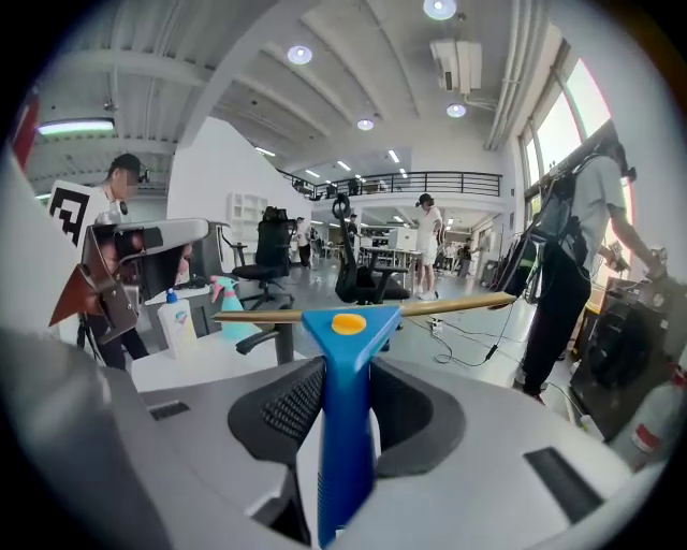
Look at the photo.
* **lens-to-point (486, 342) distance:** 1.30 m
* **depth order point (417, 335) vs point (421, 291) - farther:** point (421, 291)
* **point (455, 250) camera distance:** 6.06 m
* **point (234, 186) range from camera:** 3.17 m
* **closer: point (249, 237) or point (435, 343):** point (435, 343)
